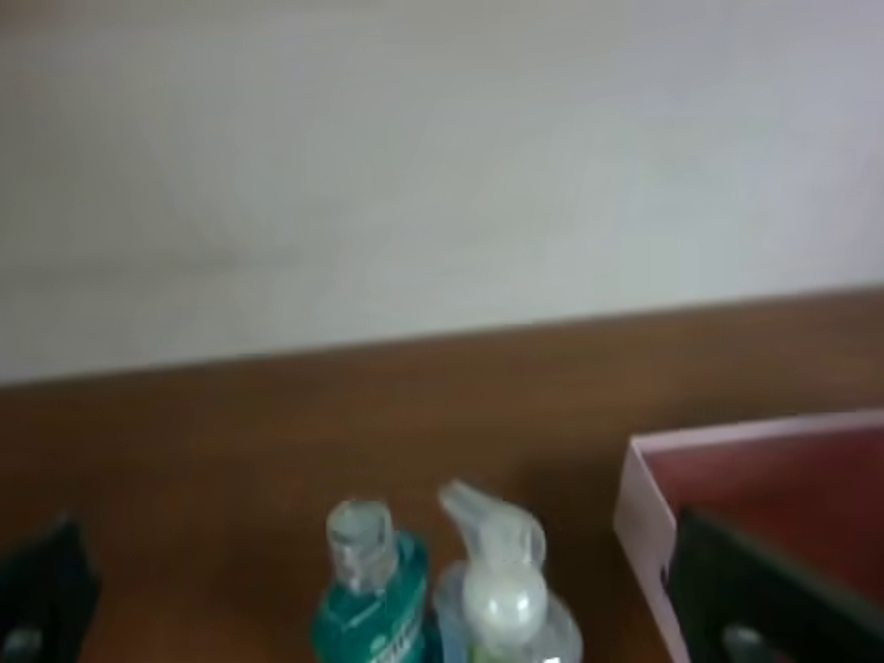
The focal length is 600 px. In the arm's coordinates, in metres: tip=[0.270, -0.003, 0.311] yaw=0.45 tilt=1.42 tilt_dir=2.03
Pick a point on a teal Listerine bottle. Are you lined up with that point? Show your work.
Teal Listerine bottle: pixel (367, 628)
Going straight down, the gripper lands: below the picture
Gap right in the picture ≈ -0.027 m
Gap up in the picture ≈ 0.093 m
Picture right, in the arm's axes = (cos(yaw), sin(yaw)) = (cos(0.45), sin(0.45)) = (0.900, 0.435)
Picture up, in the arm's axes = (-sin(yaw), cos(yaw)) = (-0.435, 0.900)
Move = gap right × picture right + gap up × picture up = -0.027 × (0.900, 0.435) + 0.093 × (-0.435, 0.900) = (-0.065, 0.072) m
New position = tip + move = (0.270, -0.003) + (-0.065, 0.072) = (0.205, 0.069) m
Distance to move = √((-0.065)² + 0.072²) = 0.097 m
Lined up (within 0.02 m)? 0.097 ≥ 0.02, so no
